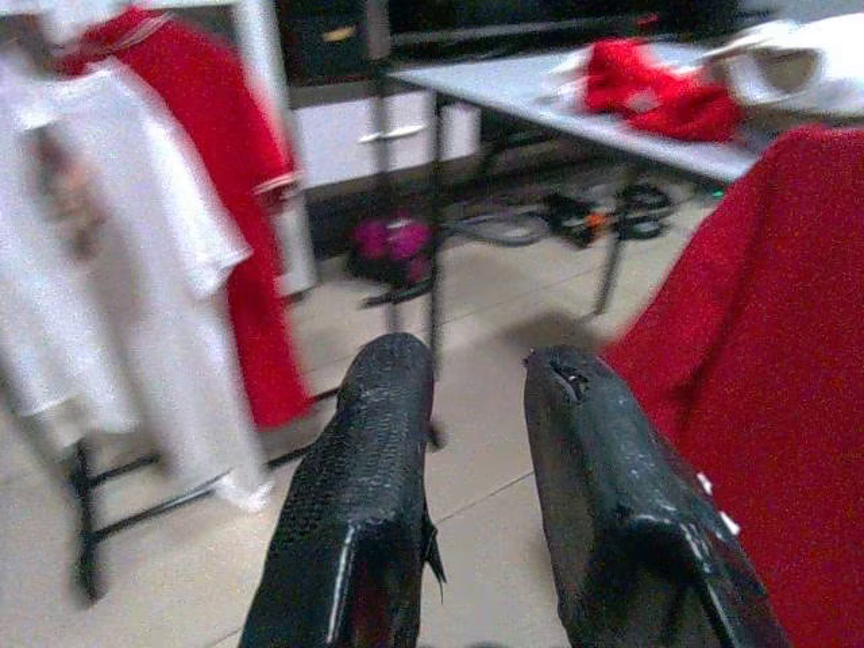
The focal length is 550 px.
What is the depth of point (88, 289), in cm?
74.4
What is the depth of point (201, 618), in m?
0.83
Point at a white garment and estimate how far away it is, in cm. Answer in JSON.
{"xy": [169, 242], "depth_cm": 71.7}
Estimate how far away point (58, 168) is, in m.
0.62
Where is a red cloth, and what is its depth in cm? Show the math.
Position in the image: (664, 101)
Opposite edges: (588, 66), (738, 122)
Size in the image = √((738 - 588)² + (122 - 66)²) = 160 px
Physical size ≈ 19.4 cm
Distance from the camera = focal length · physical size / size in the image = 550 · 19.4 / 160 = 66.7 cm
